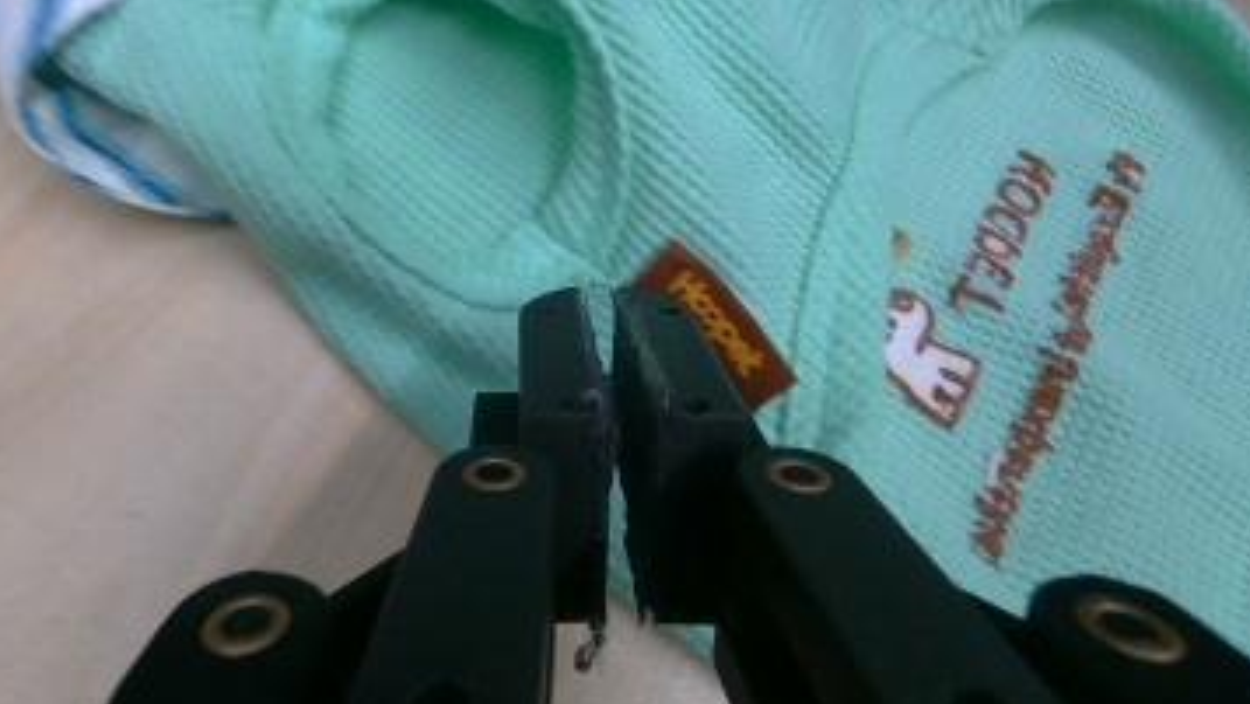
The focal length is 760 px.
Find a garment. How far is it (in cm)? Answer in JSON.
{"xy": [936, 120], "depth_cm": 15.2}
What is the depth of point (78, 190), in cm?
13.5
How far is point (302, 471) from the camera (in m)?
0.123
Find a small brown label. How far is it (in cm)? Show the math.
Location: (677, 278)
Endpoints: (658, 258), (779, 390)
Apparent size = √((779 - 658)² + (390 - 258)²) = 179 px
Real size ≈ 2.4 cm
Depth = focal length · real size / apparent size = 760 · 2.4 / 179 = 10.2 cm
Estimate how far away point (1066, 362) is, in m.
0.144
